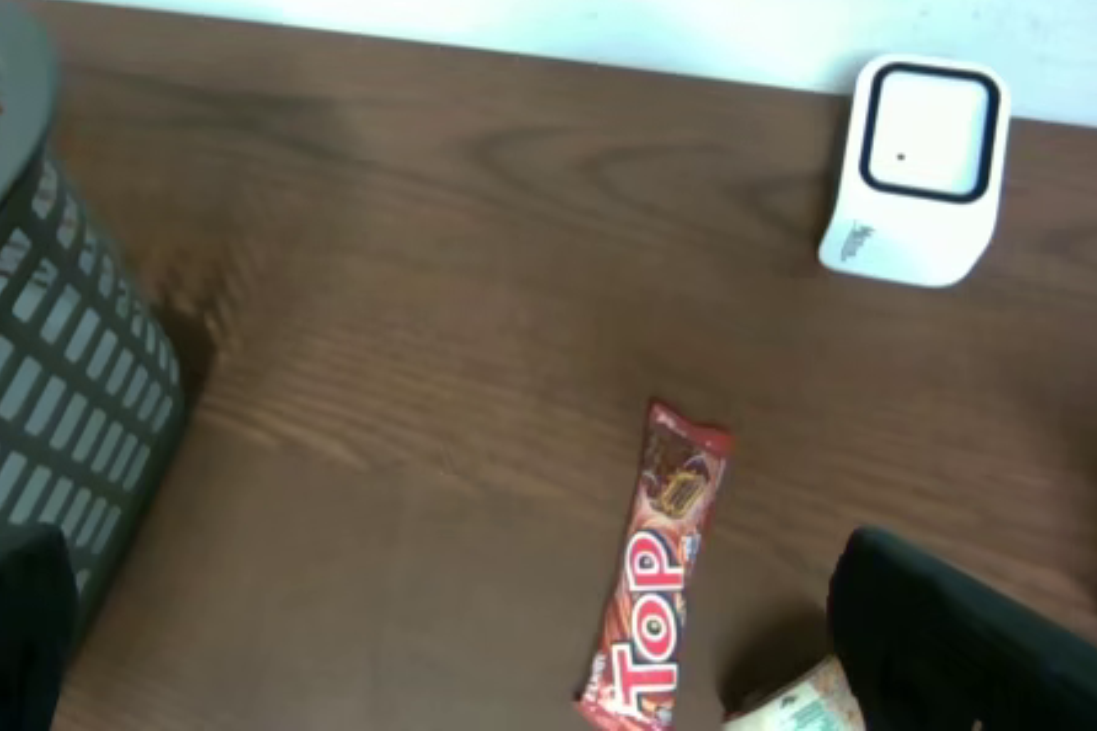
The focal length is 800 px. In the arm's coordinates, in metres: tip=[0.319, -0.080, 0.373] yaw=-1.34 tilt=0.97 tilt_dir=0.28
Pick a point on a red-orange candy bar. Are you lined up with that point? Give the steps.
Red-orange candy bar: at (628, 692)
Going straight down, the gripper lands at: (494, 699)
Offset right in the image ≈ 0.070 m
Offset up in the image ≈ 0.002 m
Image right, in the arm's axes = (cos(yaw), sin(yaw)) = (cos(-1.34), sin(-1.34)) = (0.229, -0.973)
Image up, in the arm's axes = (-sin(yaw), cos(yaw)) = (0.973, 0.229)
Move = offset right * image right + offset up * image up = 0.070 * (0.229, -0.973) + 0.002 * (0.973, 0.229) = (0.018, -0.068) m
Target = tip + move = (0.319, -0.080) + (0.018, -0.068) = (0.337, -0.148) m
Length of the move = sqrt(0.018^2 + (-0.068)^2) = 0.070 m
Lined up (within 0.02 m)? 0.070 >= 0.02, so no
